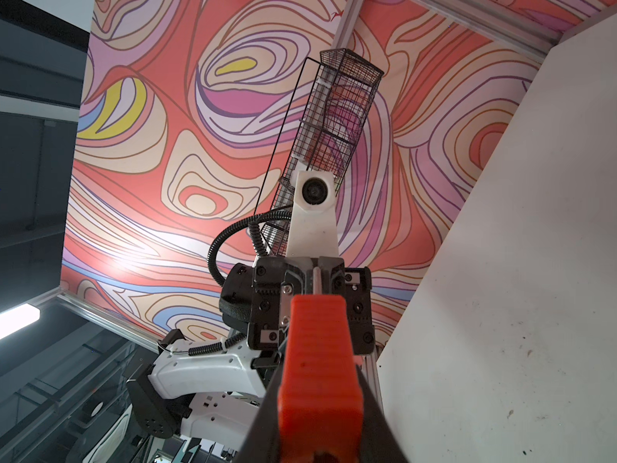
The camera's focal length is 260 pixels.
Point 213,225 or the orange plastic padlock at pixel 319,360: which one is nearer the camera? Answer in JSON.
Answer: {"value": "orange plastic padlock at pixel 319,360"}
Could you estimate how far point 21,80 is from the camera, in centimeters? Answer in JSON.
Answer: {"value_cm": 189.6}
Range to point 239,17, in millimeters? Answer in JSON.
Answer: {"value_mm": 579}
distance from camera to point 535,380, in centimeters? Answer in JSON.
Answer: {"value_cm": 26.3}
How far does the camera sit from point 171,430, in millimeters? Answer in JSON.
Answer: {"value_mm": 367}
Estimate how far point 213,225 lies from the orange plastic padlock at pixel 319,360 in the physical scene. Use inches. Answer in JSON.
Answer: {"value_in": 26.8}
